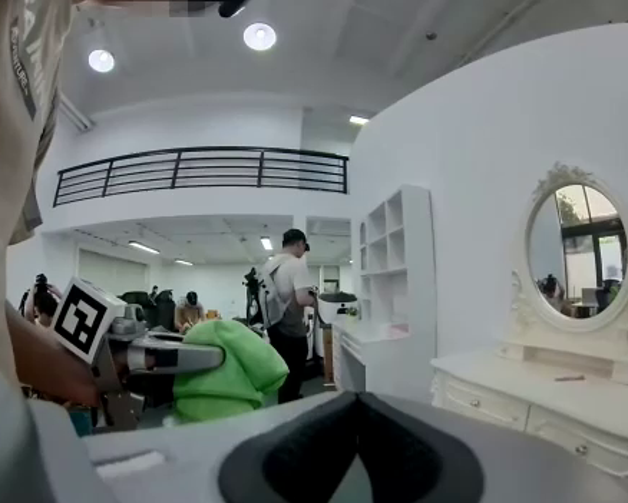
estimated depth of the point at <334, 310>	2.69 metres
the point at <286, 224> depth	4.17 metres
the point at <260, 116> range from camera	4.31 metres
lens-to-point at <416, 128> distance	1.85 metres
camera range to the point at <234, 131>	4.16 metres
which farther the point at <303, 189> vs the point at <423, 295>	the point at <303, 189>
